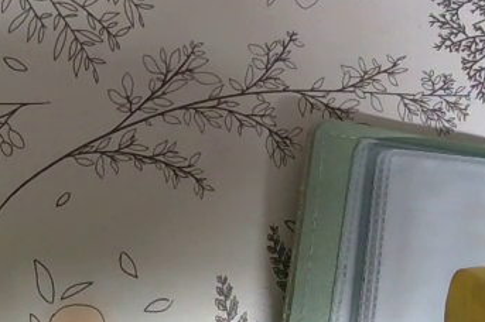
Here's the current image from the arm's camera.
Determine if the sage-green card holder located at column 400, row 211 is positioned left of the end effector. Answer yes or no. No.
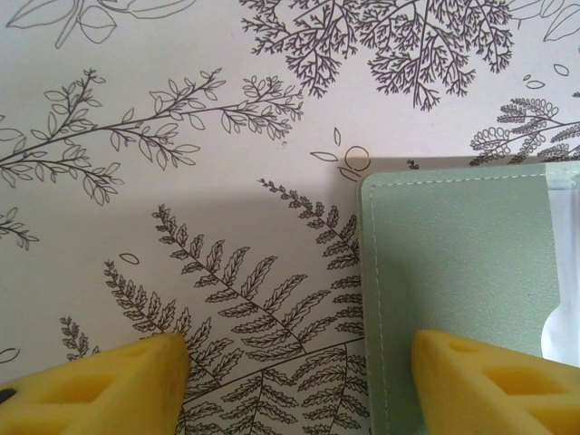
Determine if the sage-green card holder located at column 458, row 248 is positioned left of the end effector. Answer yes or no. No.
